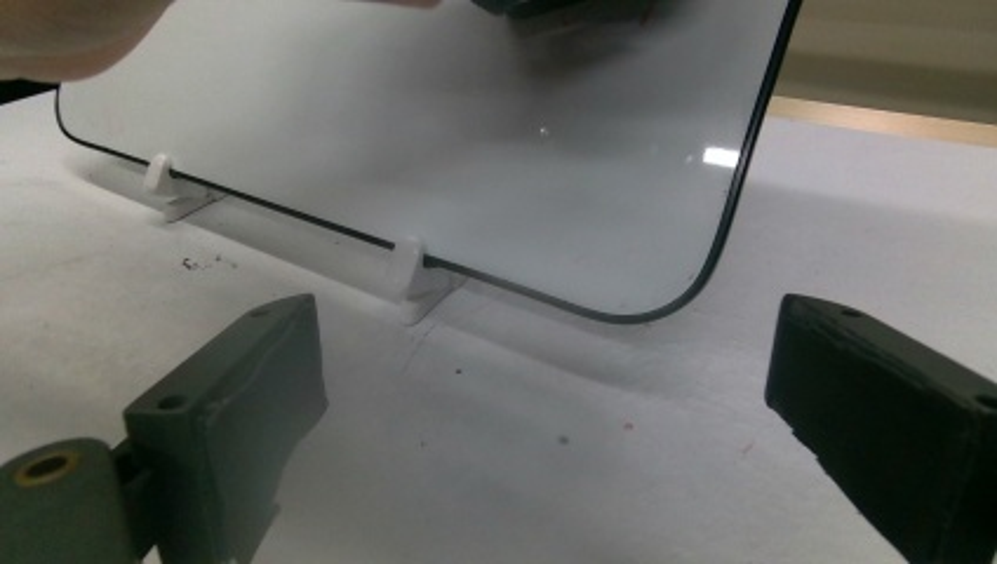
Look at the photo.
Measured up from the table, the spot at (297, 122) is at 5.8 cm.
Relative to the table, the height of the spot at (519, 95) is 7.8 cm.
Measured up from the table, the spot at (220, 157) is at 3.9 cm.
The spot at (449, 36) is 9.3 cm above the table.
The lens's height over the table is 14.5 cm.
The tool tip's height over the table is 6.8 cm.
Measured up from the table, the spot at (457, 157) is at 5.8 cm.
